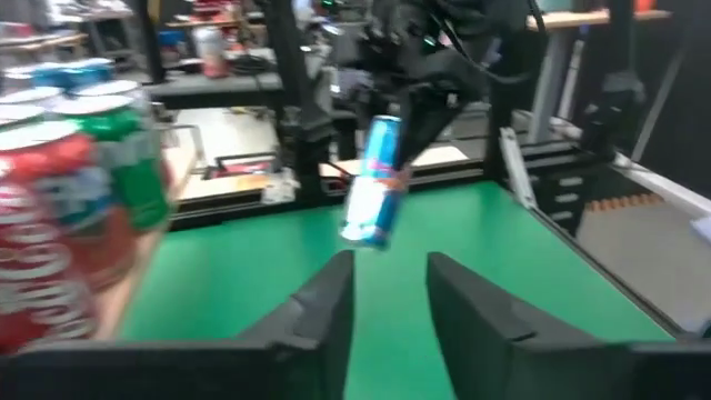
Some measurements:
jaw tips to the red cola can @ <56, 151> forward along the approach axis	13.6 cm
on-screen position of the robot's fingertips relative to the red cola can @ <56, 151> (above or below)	below
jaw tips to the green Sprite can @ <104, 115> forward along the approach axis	20.3 cm
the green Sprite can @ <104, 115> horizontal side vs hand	left
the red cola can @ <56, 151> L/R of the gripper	left
